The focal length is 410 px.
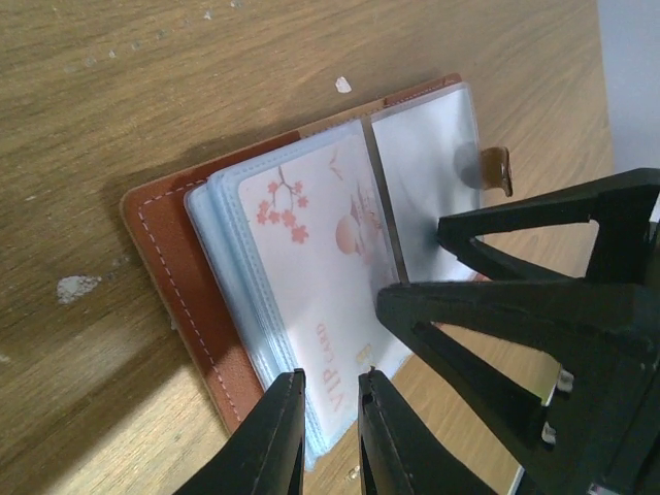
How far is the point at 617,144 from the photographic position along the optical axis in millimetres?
431

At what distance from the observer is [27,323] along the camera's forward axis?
8.3 centimetres

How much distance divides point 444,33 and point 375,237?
112 mm

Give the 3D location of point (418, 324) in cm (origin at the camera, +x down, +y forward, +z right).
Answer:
(2.5, 13.9, 3.1)

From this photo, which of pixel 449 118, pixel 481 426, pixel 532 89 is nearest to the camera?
pixel 449 118

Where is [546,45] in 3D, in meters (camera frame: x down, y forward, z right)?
(-0.141, 0.274, 0.149)

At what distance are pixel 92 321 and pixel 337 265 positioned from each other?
0.228 feet

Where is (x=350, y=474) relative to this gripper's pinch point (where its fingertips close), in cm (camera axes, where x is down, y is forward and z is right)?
(5.2, 5.9, 0.8)

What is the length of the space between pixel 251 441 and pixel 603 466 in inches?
3.53

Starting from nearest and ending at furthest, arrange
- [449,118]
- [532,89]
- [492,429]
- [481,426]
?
[492,429], [449,118], [481,426], [532,89]

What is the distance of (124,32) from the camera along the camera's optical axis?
94 millimetres

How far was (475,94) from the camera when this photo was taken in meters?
0.210

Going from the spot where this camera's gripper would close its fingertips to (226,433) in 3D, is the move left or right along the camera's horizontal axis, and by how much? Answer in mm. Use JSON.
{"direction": "left", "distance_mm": 30}

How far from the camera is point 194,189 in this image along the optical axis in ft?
0.325

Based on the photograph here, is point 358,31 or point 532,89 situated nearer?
point 358,31

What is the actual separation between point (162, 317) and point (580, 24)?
0.386 m

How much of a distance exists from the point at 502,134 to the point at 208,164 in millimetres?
188

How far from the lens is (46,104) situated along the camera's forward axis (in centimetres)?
8.4

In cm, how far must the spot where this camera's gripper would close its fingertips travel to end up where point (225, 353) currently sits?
3.3

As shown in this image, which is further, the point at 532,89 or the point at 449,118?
the point at 532,89

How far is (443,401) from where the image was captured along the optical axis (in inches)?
7.85

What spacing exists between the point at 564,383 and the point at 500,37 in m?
0.202

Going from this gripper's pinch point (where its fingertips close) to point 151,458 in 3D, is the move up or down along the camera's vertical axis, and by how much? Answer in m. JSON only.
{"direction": "down", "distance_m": 0.018}

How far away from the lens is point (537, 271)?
0.172 metres

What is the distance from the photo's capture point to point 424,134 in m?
0.166

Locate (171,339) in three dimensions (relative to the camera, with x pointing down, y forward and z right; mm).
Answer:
(23, 105, -41)
